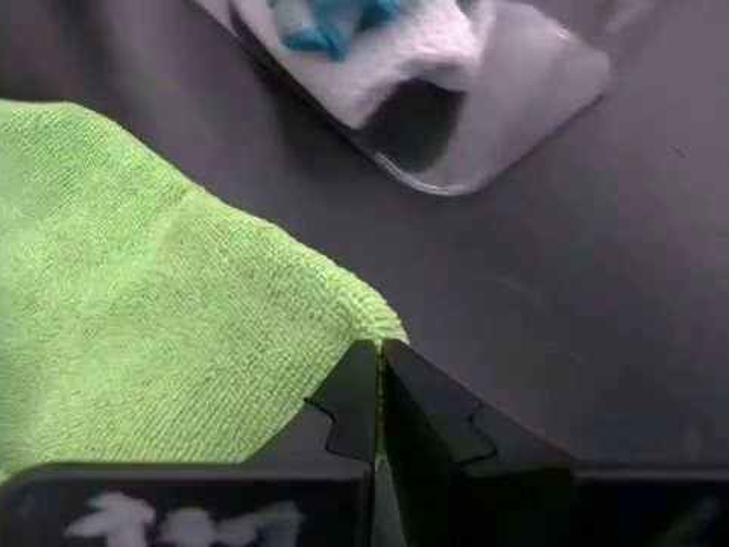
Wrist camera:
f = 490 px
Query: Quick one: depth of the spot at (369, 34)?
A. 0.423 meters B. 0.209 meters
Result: B
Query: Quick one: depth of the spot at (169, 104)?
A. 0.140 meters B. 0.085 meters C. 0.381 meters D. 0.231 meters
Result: D
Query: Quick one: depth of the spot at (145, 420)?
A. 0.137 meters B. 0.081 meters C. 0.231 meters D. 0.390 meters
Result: A
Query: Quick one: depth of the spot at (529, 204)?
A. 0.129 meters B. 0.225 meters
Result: B
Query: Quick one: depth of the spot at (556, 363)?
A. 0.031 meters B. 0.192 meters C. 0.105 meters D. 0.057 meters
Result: B
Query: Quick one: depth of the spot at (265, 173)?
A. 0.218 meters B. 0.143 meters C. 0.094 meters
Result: A
